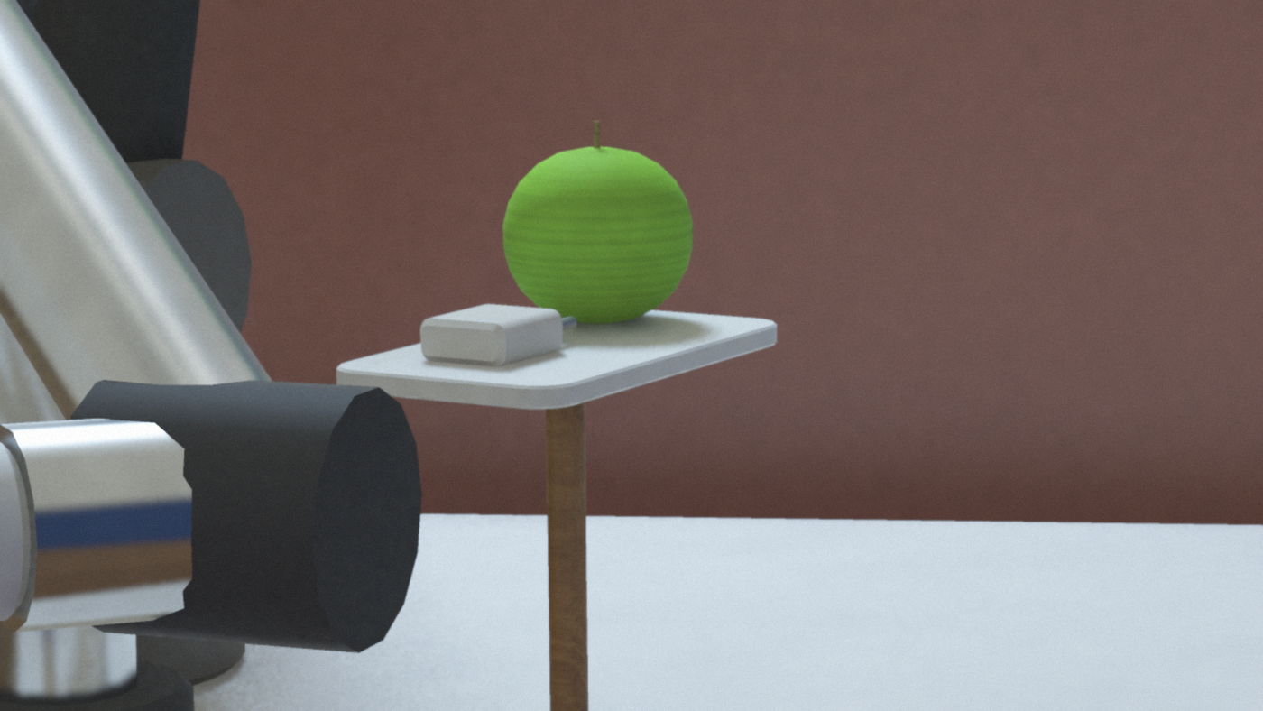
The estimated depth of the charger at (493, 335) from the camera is 1.21 m.
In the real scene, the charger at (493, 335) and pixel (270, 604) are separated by 0.24 m, point to point.
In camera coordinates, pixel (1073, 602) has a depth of 1.61 m.
